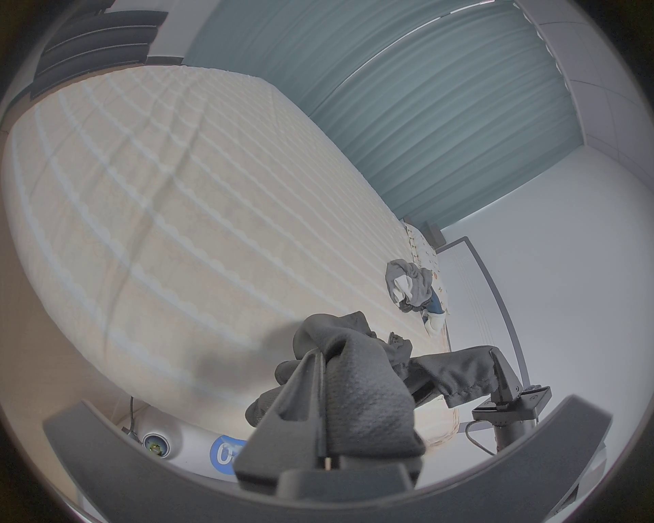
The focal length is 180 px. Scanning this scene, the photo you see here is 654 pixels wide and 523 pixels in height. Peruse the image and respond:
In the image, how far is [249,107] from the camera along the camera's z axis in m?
0.51

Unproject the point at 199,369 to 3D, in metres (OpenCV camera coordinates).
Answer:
(-0.152, 0.130, 0.162)

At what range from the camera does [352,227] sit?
2.112 ft

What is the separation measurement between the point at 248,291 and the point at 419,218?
188.9 cm

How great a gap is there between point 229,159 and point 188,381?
422 mm

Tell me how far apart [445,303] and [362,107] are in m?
1.66

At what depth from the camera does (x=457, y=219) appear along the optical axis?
5.238ft

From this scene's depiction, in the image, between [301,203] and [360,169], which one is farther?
[360,169]

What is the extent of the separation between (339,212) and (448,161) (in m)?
1.42

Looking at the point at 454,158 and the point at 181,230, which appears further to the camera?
the point at 454,158

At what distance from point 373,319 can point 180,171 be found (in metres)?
0.56

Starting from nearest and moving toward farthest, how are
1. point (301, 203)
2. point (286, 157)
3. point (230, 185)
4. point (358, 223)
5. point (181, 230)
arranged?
point (181, 230), point (230, 185), point (301, 203), point (286, 157), point (358, 223)

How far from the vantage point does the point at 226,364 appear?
0.19 metres

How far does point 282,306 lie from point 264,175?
32.5 centimetres

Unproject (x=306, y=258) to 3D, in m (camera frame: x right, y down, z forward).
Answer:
(-0.045, -0.006, 0.389)

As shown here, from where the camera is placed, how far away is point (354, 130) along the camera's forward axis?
1.28m

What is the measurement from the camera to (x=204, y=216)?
25.1 cm

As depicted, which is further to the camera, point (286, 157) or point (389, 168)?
point (389, 168)

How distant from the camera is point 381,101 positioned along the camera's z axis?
1.07 m

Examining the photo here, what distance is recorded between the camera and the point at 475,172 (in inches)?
48.78

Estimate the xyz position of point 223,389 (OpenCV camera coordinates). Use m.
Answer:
(-0.129, 0.160, 0.171)

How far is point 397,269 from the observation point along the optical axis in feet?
2.25

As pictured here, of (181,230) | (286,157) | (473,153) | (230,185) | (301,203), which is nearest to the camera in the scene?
(181,230)
